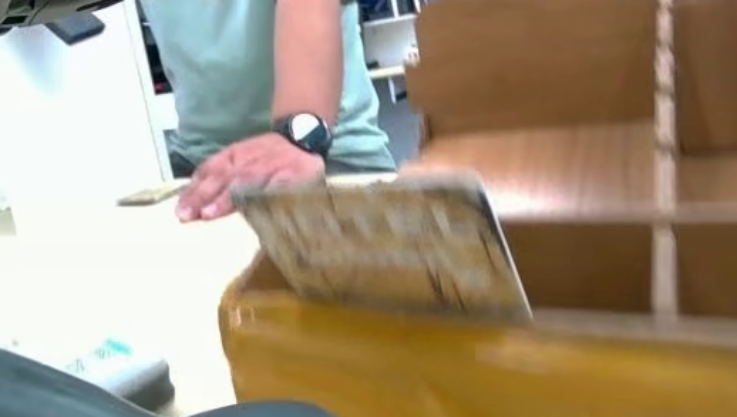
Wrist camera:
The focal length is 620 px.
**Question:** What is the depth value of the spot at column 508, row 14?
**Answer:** 227 millimeters

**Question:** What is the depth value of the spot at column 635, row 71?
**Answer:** 217 millimeters

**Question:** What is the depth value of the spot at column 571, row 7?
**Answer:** 218 millimeters

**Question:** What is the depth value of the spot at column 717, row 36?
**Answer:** 186 millimeters

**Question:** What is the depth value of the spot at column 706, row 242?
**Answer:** 122 millimeters

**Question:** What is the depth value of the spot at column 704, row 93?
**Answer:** 193 millimeters

